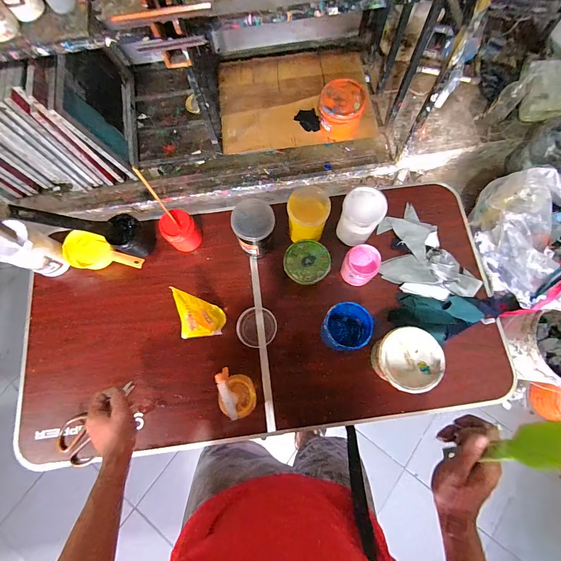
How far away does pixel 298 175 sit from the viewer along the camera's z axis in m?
1.563

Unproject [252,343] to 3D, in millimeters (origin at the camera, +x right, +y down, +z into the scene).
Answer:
(-68, 156, 757)

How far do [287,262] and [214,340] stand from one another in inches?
10.99

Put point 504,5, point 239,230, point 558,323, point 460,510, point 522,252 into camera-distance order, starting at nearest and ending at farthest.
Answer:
point 460,510, point 239,230, point 522,252, point 558,323, point 504,5

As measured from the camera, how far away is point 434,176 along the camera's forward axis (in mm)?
1644

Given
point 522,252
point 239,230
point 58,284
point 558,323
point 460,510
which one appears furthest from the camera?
point 558,323

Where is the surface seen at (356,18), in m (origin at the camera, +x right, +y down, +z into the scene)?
(0.427, -1.472, 1.639)

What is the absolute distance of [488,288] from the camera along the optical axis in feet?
2.512

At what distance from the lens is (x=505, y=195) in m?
1.150

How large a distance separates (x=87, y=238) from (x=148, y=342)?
12.54 inches

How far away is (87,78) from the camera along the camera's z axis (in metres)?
1.460

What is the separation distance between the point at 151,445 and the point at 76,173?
137.4 cm

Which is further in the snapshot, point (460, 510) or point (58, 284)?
point (58, 284)

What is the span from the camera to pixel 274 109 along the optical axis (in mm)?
1637

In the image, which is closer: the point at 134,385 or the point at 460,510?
the point at 460,510

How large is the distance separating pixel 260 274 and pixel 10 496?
1.541 m

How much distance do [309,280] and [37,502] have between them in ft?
5.400

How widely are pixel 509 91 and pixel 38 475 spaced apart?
9.118 feet

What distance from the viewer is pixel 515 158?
5.192 feet

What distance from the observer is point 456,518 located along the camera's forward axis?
15.37 inches

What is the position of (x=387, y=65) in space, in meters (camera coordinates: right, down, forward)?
(0.540, -1.085, 1.470)

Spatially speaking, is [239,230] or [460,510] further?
[239,230]

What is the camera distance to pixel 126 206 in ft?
5.176
